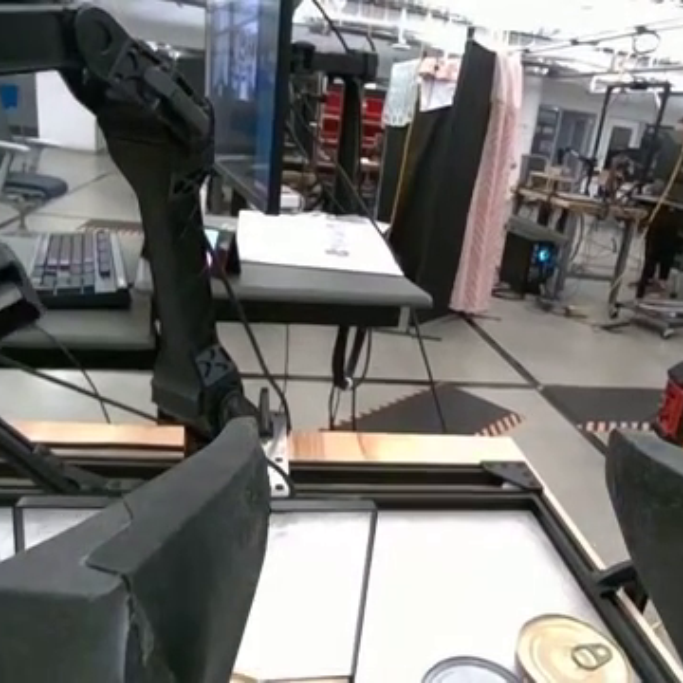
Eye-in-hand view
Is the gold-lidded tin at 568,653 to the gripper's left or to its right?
right
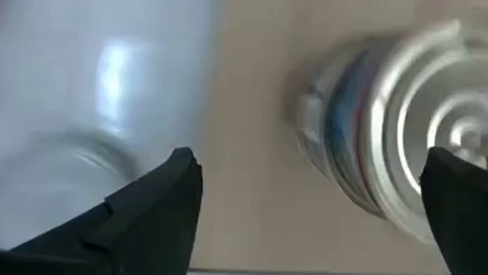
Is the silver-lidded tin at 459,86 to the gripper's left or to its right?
right
